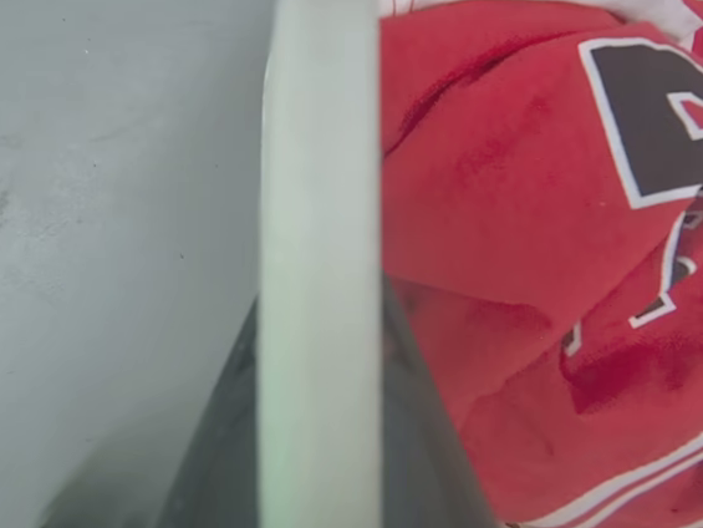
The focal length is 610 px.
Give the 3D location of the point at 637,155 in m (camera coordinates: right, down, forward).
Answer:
(0.075, -0.029, 0.159)

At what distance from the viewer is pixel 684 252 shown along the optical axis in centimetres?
17.7

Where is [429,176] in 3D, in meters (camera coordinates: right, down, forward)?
(0.021, -0.024, 0.164)

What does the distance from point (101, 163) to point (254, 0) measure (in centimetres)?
14.5

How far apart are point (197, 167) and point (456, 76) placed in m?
0.26

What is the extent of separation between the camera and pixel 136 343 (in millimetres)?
412

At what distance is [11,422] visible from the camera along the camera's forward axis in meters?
0.40

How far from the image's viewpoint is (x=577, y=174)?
0.16 m

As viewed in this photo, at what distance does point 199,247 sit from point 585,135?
0.30 meters

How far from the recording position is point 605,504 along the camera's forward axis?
0.723 ft

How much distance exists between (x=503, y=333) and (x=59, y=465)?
0.36 m

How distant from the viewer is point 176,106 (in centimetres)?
39.3

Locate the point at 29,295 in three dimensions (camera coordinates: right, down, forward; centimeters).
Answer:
(-20.9, 2.0, 39.0)

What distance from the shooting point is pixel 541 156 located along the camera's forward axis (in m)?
0.16

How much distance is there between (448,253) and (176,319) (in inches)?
11.59

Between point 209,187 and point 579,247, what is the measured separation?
0.969ft

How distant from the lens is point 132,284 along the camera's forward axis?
405mm

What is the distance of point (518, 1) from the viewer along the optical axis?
0.18 meters
